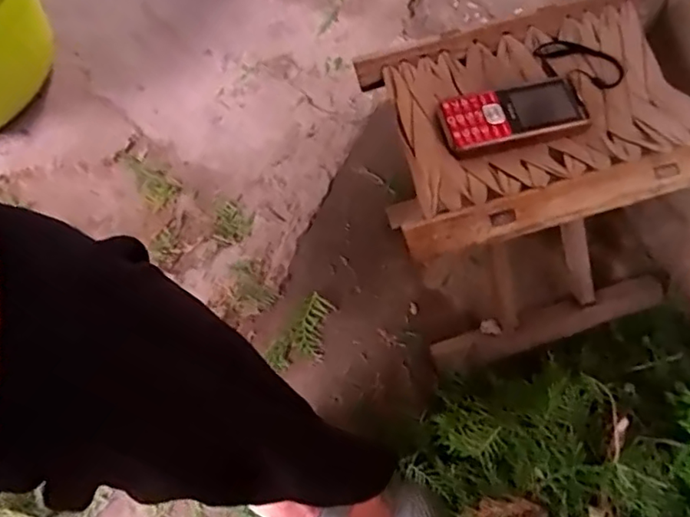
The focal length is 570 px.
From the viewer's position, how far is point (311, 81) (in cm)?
87.5

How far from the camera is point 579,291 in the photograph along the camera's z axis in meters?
0.610

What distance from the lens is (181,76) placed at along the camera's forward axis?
91.3 centimetres

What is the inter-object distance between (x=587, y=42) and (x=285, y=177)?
0.441 meters

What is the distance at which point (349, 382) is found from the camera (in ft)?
2.144

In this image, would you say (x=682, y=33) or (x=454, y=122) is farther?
(x=682, y=33)

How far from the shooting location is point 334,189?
2.571 feet

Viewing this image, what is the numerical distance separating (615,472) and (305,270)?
1.401 ft

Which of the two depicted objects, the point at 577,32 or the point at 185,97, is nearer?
the point at 577,32

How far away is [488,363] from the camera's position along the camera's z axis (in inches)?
23.52

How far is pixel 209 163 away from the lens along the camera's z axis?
843mm

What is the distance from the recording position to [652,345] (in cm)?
58.5

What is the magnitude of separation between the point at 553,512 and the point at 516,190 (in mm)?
276

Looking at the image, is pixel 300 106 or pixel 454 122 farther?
pixel 300 106

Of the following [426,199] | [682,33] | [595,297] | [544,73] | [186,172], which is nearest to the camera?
[426,199]

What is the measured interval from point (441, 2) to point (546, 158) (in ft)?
1.906

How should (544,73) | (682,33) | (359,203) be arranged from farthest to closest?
(359,203) > (682,33) > (544,73)

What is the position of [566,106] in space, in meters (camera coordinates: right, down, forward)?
(0.191, -0.132, 0.460)

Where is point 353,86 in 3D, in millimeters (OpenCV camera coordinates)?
(17, -259, 854)

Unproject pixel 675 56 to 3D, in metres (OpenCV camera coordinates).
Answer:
(0.358, -0.220, 0.555)

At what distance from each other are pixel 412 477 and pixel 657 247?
40.1 cm

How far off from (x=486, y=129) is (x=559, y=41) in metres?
0.118

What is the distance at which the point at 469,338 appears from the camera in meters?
0.629
